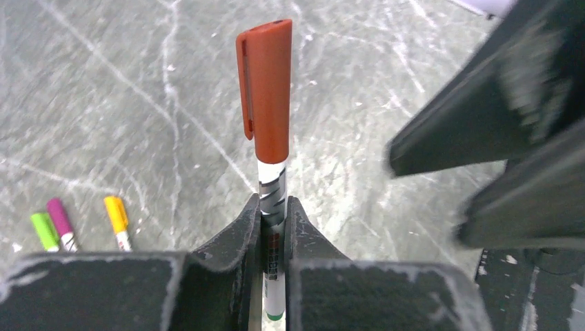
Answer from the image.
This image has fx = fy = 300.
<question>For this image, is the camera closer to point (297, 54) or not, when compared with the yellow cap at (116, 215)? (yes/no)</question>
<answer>No.</answer>
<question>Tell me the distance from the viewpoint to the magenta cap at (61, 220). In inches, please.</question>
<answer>Close to 12 in.</answer>
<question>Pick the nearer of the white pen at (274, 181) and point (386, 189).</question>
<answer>I'd say the white pen at (274, 181).</answer>
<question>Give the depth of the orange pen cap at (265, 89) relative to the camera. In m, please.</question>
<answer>Roughly 0.08 m.</answer>
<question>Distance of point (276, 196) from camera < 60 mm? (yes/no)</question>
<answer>No.</answer>
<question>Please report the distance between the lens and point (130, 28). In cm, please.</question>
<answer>I'd estimate 40 cm.</answer>
